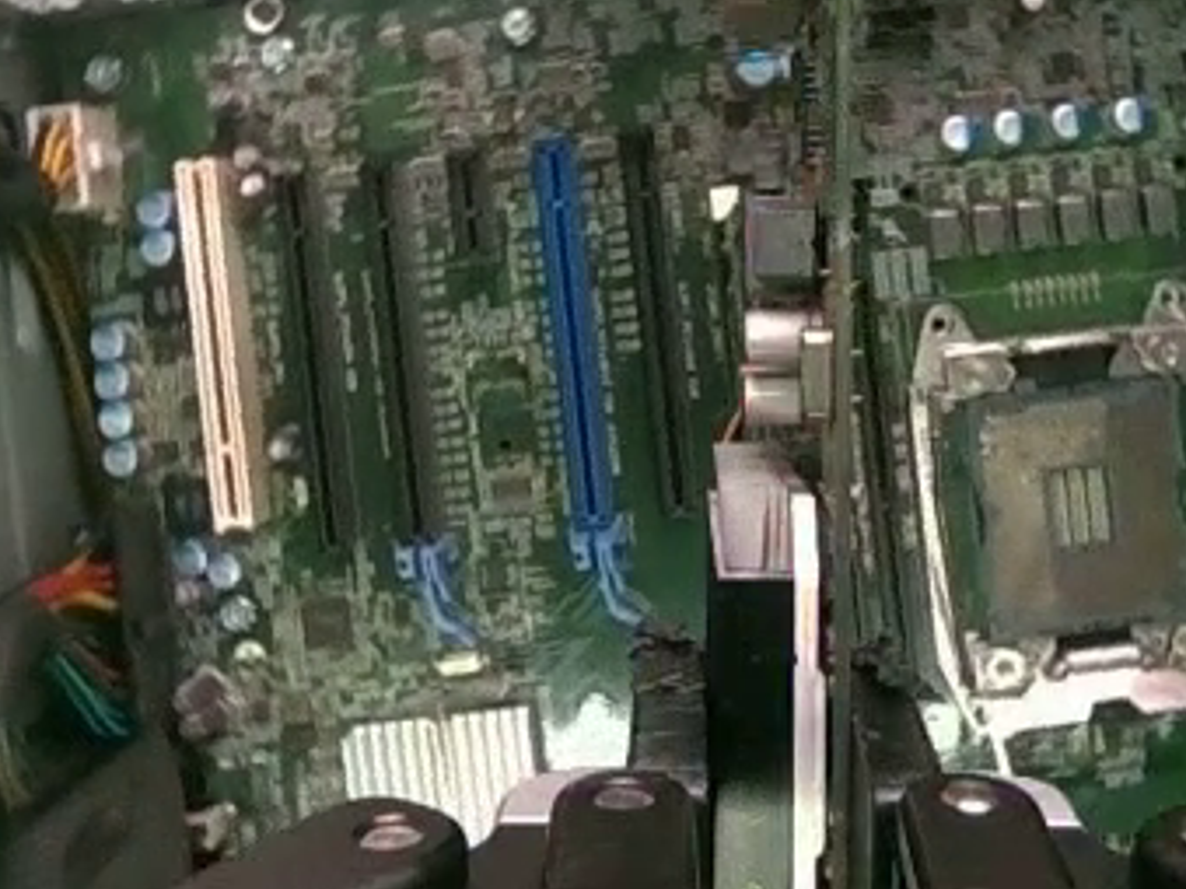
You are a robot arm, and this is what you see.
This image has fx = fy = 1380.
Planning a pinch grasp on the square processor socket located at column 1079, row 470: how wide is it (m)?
Around 0.048 meters across.
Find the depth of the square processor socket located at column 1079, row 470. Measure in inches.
Close to 13.0 inches.
